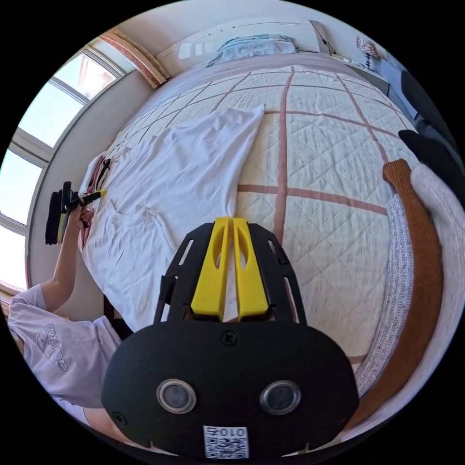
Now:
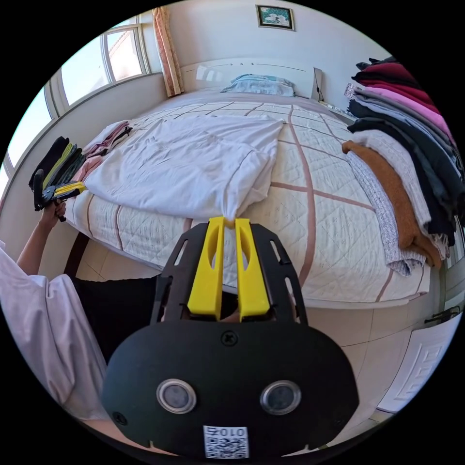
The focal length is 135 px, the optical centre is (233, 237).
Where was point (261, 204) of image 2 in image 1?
hidden
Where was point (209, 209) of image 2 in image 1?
hidden
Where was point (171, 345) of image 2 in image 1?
on the gripper
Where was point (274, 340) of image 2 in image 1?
on the gripper
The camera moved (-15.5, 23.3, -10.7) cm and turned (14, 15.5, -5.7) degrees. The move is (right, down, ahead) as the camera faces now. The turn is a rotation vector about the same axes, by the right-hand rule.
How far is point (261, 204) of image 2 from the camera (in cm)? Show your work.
In image 1: hidden, so can't triangulate
Depth by eye ≈ 19.8 cm
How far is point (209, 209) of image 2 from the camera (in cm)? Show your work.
In image 1: hidden, so can't triangulate
Depth by eye ≈ 17.8 cm
